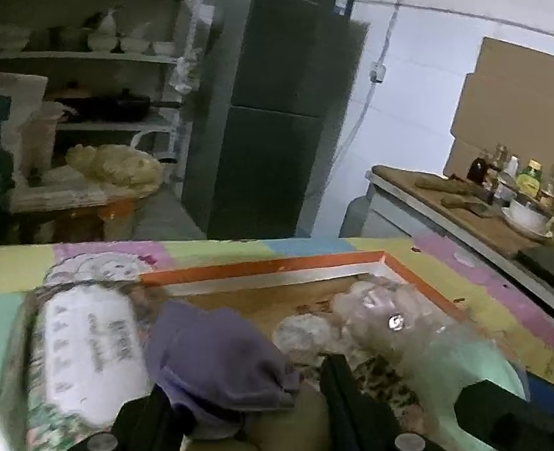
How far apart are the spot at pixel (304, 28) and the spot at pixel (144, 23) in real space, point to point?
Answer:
I'd say 0.779 metres.
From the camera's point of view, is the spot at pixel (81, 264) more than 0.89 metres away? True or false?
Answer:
False
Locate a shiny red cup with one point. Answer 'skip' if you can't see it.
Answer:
skip
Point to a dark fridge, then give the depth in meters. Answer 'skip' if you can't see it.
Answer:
(276, 107), 1.983 metres
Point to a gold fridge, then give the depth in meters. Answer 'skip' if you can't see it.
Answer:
skip
